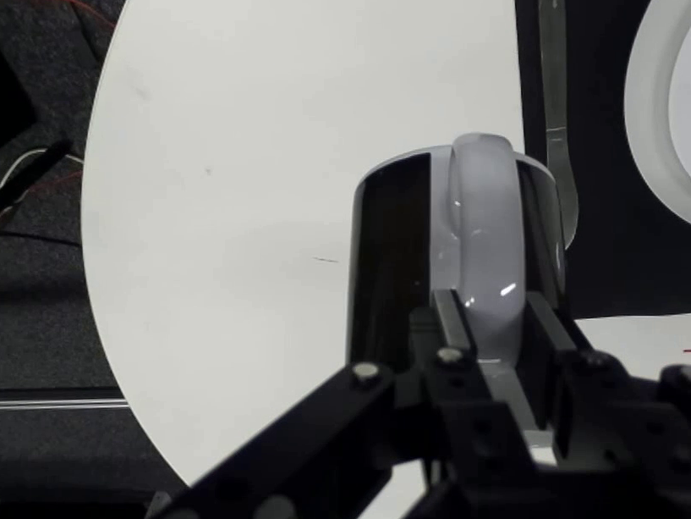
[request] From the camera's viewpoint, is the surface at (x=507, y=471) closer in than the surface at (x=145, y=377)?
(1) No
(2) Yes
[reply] 2
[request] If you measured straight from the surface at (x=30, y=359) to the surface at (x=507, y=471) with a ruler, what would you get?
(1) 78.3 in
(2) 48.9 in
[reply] 1
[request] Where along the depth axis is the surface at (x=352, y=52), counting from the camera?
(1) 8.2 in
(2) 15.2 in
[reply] 2
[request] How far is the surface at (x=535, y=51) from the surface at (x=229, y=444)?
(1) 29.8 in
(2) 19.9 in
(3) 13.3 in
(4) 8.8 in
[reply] 2
